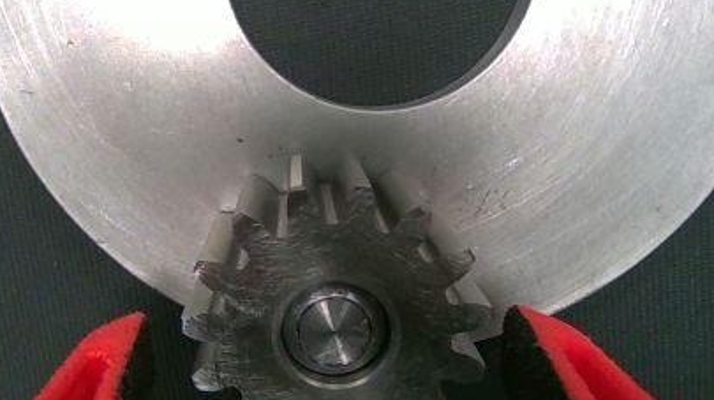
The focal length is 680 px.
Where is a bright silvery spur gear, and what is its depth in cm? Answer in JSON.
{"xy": [332, 312], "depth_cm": 9.0}
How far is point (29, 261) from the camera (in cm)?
12.6
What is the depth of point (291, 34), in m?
0.117
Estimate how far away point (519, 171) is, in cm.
11.4
